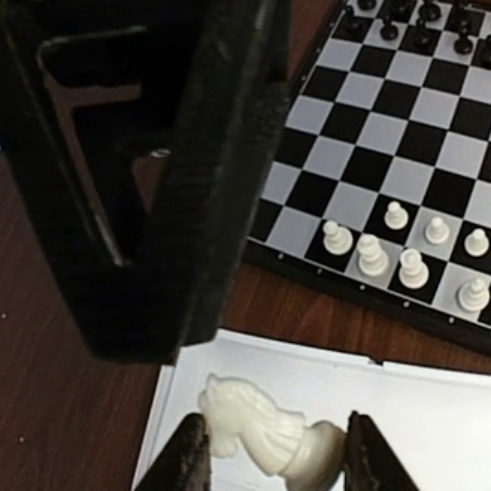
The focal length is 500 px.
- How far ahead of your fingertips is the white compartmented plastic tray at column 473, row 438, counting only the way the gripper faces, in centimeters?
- 11.6 centimeters
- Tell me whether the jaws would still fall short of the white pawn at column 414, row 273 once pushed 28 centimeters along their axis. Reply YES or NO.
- NO
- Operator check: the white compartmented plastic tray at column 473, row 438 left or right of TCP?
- right
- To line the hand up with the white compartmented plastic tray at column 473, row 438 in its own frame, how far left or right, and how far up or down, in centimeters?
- 12.2 centimeters to the right / 17.1 centimeters down
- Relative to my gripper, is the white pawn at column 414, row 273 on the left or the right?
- right
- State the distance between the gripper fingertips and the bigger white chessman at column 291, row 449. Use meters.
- 0.008 meters
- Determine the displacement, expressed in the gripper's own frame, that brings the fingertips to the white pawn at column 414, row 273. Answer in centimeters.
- 8.3 centimeters to the right / 8.9 centimeters down / 18.3 centimeters forward
